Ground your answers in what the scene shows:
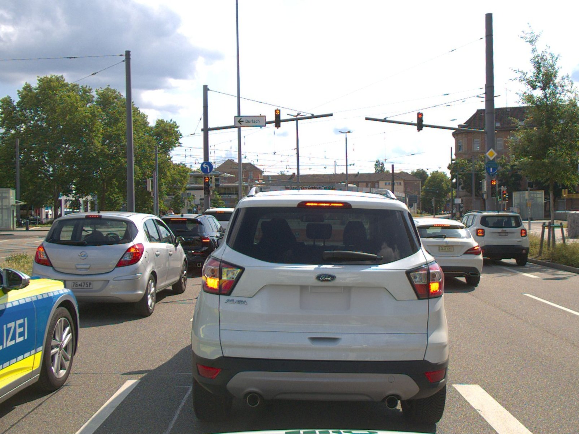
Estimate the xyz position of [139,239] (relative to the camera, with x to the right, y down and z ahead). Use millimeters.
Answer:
(-2138, 309, 8341)

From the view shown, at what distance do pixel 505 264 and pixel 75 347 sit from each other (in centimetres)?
1590

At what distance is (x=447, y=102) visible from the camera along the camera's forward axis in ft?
93.4

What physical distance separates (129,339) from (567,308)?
7062mm

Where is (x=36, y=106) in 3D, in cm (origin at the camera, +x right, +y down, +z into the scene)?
(-3450, -1433, 8026)

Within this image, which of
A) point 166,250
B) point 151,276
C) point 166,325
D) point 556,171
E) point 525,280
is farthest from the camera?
point 556,171

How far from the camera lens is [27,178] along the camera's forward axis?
76.0m

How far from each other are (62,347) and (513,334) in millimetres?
5501

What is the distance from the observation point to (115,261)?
823 cm

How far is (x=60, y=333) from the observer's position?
4949 mm

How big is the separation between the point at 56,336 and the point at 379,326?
285 cm

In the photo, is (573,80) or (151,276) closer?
(151,276)

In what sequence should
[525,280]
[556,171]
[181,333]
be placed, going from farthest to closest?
[556,171] > [525,280] > [181,333]

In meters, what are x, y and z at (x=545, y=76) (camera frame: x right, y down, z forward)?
(8.83, -4.62, 19.98)

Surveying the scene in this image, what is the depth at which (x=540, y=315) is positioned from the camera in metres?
9.09

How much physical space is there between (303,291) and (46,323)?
7.30ft

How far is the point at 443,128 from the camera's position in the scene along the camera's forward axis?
28.5 metres

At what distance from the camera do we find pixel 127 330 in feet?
25.0

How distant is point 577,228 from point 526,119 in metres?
14.4

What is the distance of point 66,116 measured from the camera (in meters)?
76.4

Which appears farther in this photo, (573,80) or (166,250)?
(573,80)

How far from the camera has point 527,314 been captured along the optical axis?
9.16 meters

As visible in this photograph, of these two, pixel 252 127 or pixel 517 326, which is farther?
pixel 252 127
